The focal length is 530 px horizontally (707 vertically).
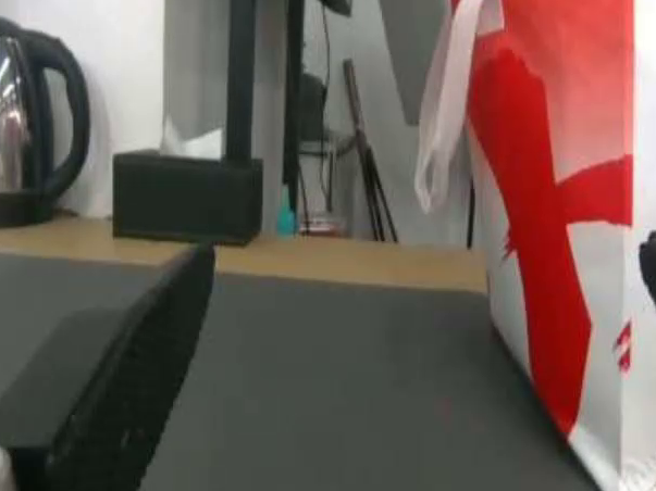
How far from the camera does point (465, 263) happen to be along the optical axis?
824 mm

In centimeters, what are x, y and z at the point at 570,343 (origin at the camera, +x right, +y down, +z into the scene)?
(15.3, 4.7, 32.3)

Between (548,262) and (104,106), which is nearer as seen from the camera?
(548,262)

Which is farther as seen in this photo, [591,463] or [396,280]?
[396,280]

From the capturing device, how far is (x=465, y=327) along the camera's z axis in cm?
56.8

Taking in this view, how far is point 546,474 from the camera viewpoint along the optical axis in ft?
1.09

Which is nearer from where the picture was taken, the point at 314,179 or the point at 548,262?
the point at 548,262

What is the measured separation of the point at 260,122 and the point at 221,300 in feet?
2.11

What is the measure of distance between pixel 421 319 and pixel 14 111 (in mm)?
651

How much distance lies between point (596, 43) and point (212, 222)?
62.9cm

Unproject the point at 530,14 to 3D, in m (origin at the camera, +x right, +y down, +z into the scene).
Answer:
(0.129, -0.110, 0.320)

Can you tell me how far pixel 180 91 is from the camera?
0.97m

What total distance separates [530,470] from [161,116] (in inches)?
30.35

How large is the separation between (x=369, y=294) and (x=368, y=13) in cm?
257.1

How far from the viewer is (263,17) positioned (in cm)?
119.1

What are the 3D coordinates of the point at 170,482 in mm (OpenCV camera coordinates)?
(-89, 102, 324)

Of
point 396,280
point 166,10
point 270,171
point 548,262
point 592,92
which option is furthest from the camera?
point 270,171

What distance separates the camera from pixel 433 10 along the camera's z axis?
169.4 cm

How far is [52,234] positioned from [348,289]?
466 mm

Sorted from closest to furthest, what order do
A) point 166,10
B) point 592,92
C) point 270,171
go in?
point 592,92
point 166,10
point 270,171

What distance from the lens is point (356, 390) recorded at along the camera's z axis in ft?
1.42

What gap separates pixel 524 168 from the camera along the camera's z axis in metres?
0.34

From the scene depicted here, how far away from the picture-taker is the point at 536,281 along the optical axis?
0.34 m
